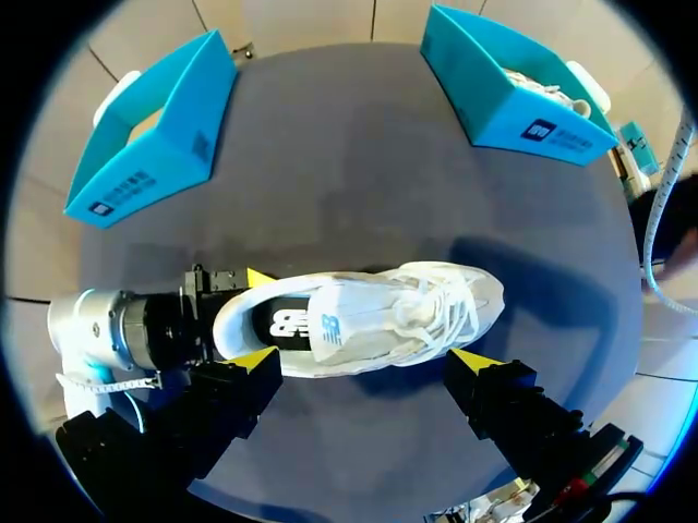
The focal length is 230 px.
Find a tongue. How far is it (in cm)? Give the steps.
Pixel: (350, 313)
Edges: (308, 323), (394, 323)
Size in pixels = 394 − 308 = 86 px
Real size ≈ 6.7 cm
Depth = focal length × real size / size in pixels = 230 × 6.7 / 86 = 17.9 cm
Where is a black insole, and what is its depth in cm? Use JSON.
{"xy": [279, 318], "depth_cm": 21.6}
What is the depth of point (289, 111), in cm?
29.2
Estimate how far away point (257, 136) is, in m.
0.28
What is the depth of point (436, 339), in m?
0.18
